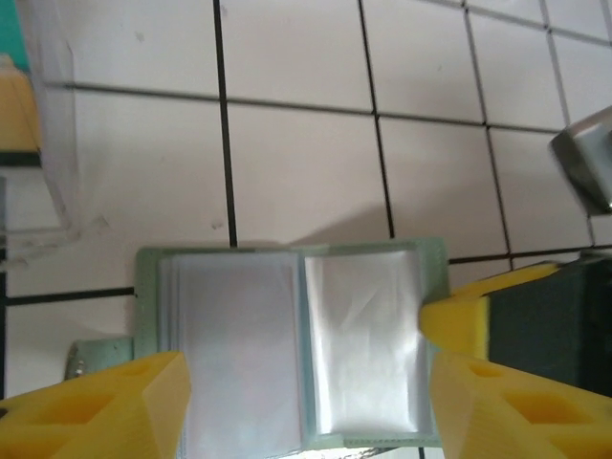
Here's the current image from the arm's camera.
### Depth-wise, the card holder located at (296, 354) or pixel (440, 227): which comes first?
The card holder located at (296, 354).

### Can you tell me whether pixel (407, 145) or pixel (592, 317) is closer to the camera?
Pixel (592, 317).

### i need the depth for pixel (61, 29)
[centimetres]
18.3cm.

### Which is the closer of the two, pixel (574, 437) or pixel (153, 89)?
Pixel (574, 437).

